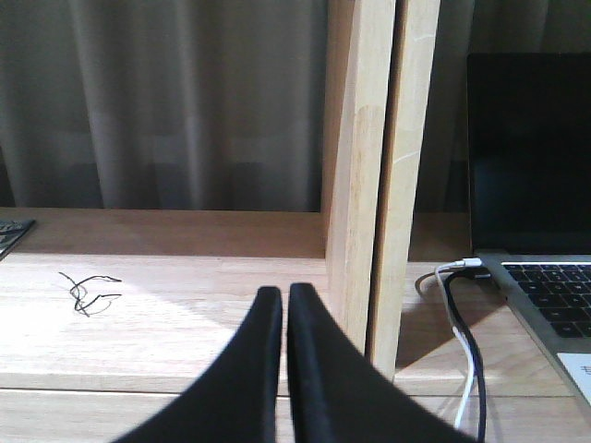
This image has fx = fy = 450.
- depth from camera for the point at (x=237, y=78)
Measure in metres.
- Somewhere near 0.599 m.
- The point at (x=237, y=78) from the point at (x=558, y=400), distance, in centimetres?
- The distance is about 48.1 cm.
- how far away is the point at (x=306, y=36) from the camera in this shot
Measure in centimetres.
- It's 57.9 cm away.
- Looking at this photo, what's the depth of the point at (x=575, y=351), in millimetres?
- The camera is 343 mm from the point at (x=575, y=351).
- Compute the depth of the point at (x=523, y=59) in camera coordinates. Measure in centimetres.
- Maybe 50.2 cm.
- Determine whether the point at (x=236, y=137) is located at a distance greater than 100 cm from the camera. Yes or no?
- no
